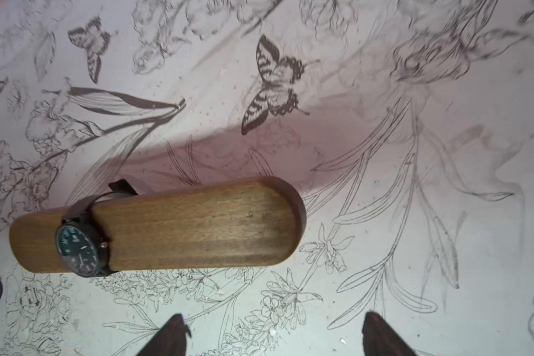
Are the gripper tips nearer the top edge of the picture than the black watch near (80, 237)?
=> no
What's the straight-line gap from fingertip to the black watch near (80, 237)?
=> approximately 15.7 cm
